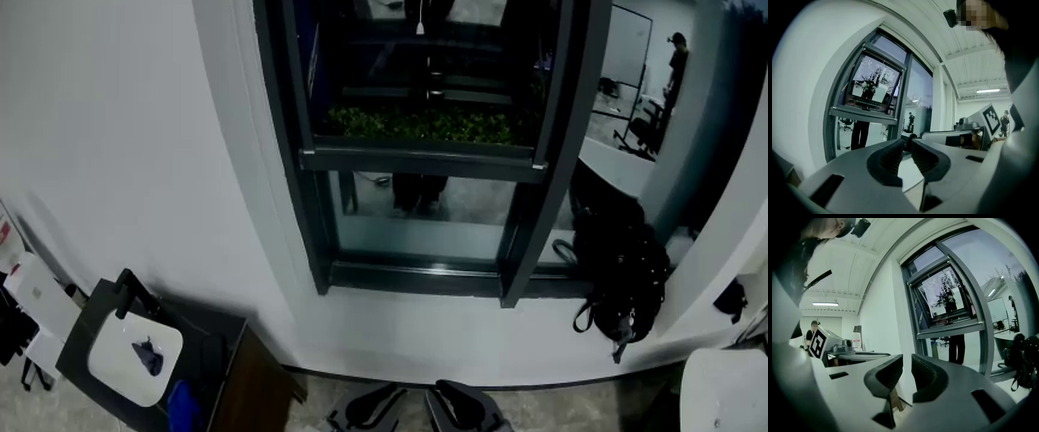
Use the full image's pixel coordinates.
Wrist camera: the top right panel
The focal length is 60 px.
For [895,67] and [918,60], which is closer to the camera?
[895,67]

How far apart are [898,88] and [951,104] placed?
75.60 inches

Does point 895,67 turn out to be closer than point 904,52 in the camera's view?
Yes

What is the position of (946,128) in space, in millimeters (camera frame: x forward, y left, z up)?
(1816, -1337, -724)

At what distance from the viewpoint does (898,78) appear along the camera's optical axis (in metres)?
0.88

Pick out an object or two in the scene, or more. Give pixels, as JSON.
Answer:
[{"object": "window", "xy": [872, 90]}]

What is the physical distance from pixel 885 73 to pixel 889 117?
58.3cm

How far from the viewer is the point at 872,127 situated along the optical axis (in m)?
0.71

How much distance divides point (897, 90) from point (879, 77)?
30.7 cm

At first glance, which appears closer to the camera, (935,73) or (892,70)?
(892,70)

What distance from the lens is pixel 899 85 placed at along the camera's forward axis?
33.94 inches

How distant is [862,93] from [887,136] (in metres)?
0.65

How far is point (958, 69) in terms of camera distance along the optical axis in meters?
1.47

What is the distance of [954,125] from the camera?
6.862ft

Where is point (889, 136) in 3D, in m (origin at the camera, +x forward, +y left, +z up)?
(0.818, 0.242, -0.418)

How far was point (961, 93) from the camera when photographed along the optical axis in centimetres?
254.5

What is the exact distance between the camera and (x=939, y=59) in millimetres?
1353

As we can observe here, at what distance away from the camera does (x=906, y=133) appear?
1.07 metres
